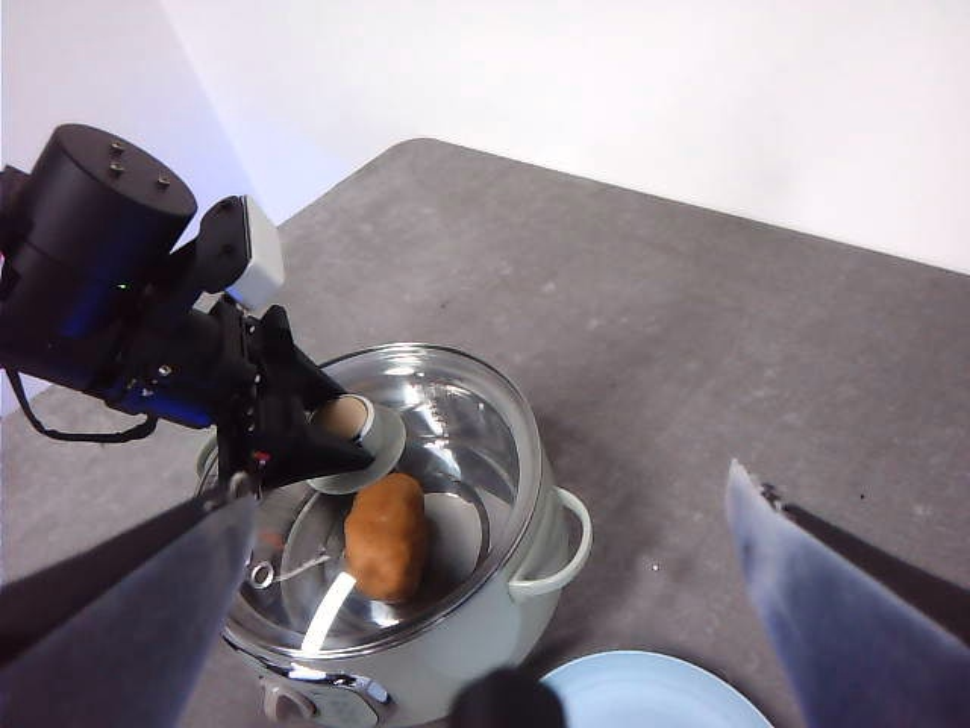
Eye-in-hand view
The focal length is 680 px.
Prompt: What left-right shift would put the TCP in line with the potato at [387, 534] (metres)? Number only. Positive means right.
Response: -0.073

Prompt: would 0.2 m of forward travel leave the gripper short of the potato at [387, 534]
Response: Yes.

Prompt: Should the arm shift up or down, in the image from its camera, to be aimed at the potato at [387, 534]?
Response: down

